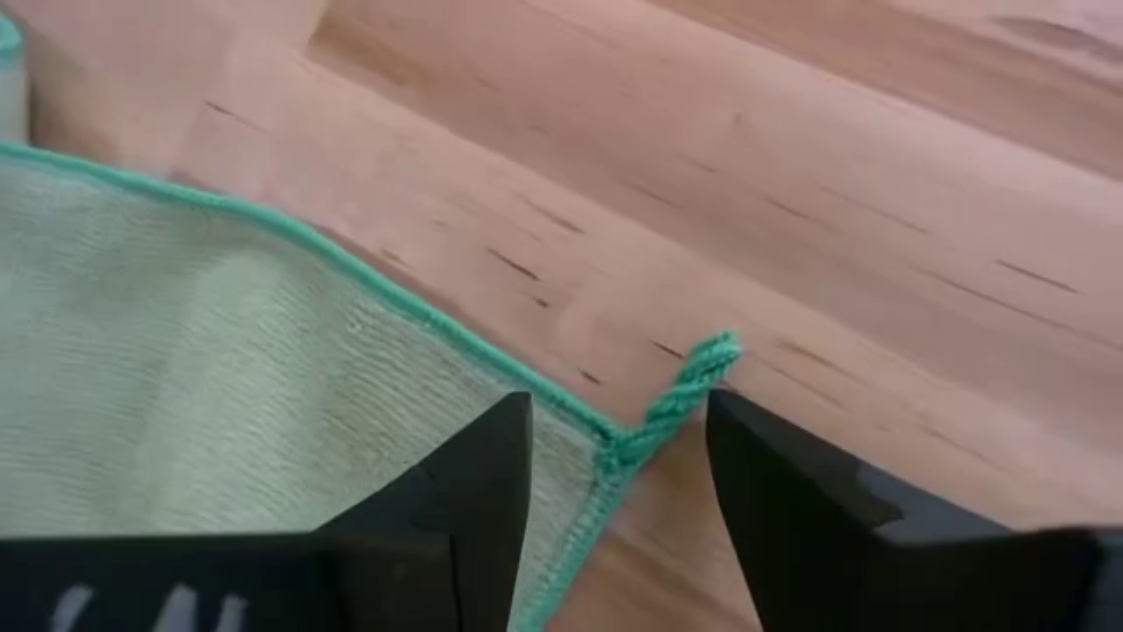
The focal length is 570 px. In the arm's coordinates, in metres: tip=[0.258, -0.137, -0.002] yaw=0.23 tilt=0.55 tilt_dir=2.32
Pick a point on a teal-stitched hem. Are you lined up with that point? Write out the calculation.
Teal-stitched hem: at (618, 459)
Where the gripper would land: (638, 414)
Gap right in the image ≈ -0.005 m
Gap up in the image ≈ -0.010 m
Image right, in the arm's axes = (cos(yaw), sin(yaw)) = (cos(0.23), sin(0.23)) = (0.974, 0.228)
Image up, in the arm's axes = (-sin(yaw), cos(yaw)) = (-0.228, 0.974)
Move = gap right * image right + gap up * image up = -0.005 * (0.974, 0.228) + (-0.010) * (-0.228, 0.974) = (-0.003, -0.011) m
Goal = tip + move = (0.258, -0.137) + (-0.003, -0.011) = (0.255, -0.148) m
Length of the move = sqrt((-0.003)^2 + (-0.011)^2) = 0.011 m
Lined up (within 0.02 m)? 0.011 < 0.02, so yes
